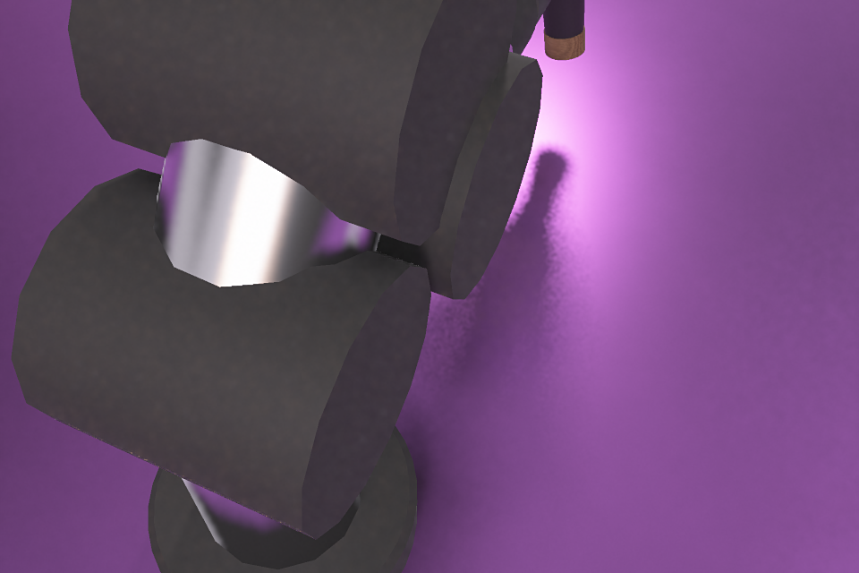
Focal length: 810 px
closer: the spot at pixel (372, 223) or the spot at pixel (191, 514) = The spot at pixel (372, 223)
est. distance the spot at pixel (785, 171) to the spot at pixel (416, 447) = 362 millimeters
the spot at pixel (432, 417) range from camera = 481 millimeters
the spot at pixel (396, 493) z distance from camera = 414 millimeters
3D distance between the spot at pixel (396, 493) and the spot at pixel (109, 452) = 174 millimeters
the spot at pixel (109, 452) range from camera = 463 millimeters
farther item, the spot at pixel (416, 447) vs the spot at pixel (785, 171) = The spot at pixel (785, 171)
